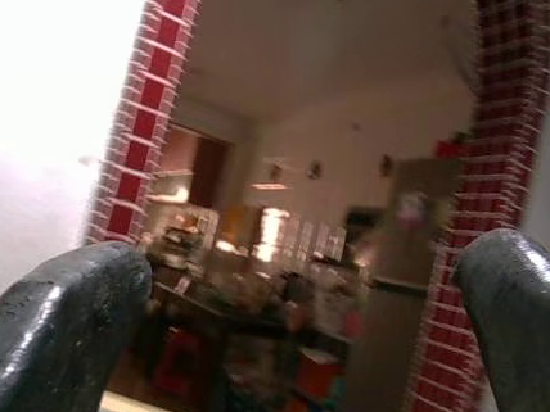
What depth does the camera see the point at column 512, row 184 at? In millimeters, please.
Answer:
Looks like 1186 mm.
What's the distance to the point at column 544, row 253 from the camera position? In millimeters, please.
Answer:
Somewhere near 87 mm.
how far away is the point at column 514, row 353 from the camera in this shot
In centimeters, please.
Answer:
It's about 7.9 cm away.
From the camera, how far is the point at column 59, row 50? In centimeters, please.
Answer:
Depth: 81.7 cm.
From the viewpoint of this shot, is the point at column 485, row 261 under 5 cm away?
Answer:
no
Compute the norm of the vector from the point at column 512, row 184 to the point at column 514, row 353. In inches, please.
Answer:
Straight line: 47.9 in.
